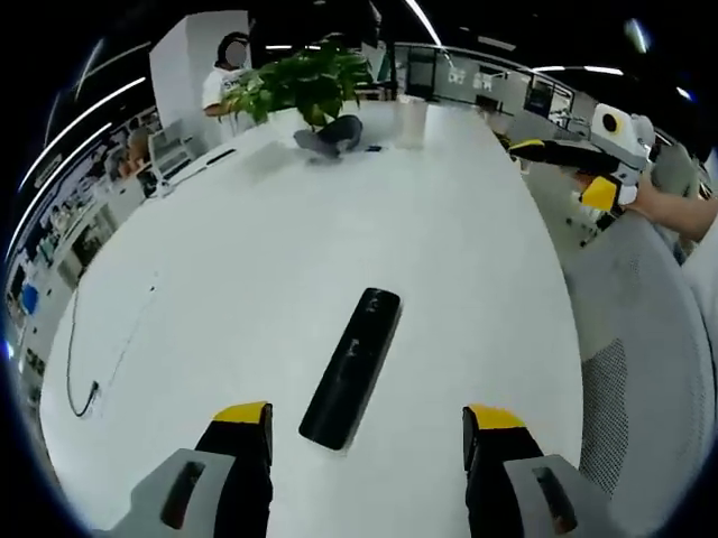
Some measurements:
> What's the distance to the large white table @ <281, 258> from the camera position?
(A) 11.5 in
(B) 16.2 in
A
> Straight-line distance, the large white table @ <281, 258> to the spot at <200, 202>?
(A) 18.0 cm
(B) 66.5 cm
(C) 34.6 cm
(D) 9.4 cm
C
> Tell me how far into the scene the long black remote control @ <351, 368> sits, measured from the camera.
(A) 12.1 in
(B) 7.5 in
B
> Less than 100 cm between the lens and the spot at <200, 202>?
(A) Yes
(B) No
A
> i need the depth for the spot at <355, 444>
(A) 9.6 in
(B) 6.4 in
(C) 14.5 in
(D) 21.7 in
B
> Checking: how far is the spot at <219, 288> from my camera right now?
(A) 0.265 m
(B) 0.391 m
A
